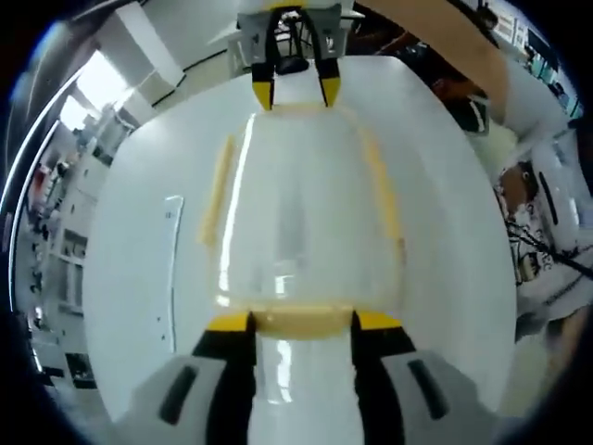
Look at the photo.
Prompt: Tell me the distance from the viewpoint to the near-end latch @ (301,322). Measure in centimeters.
Response: 10.4 cm.

Prompt: Between pixel (157,176) and the near-end latch @ (301,322), what's the distance, in centimeters?
Response: 46.5 cm.

Prompt: How far back from the lens is pixel (235,69), in centimeters?
Response: 206.9 cm.

